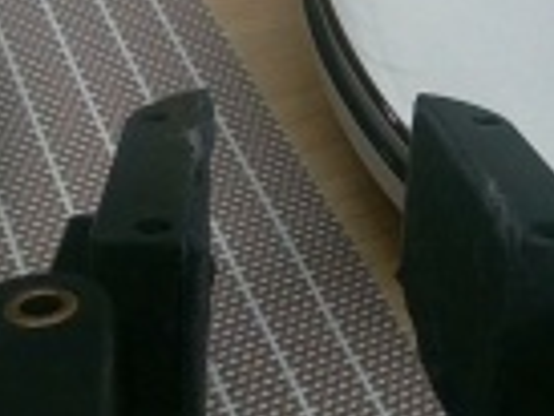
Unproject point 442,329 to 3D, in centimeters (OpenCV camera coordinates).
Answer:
(1.7, 1.2, 9.3)

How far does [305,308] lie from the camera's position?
6.70 inches

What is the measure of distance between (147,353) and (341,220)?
110mm

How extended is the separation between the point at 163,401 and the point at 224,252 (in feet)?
0.313

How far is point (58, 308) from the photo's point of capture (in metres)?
0.071

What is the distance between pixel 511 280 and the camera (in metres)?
0.077

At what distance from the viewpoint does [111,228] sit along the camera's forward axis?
7.6 centimetres

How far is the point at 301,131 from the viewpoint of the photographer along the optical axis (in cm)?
19.6

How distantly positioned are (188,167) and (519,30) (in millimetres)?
150

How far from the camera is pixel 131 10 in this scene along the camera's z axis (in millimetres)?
208

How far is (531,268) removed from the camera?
76mm

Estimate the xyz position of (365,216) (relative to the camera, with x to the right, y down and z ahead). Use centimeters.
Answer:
(1.8, 0.1, 18.6)

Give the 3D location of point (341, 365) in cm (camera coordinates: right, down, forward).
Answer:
(1.2, 2.9, 16.5)

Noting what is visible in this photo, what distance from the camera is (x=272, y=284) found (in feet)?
0.563

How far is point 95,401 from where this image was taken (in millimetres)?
61
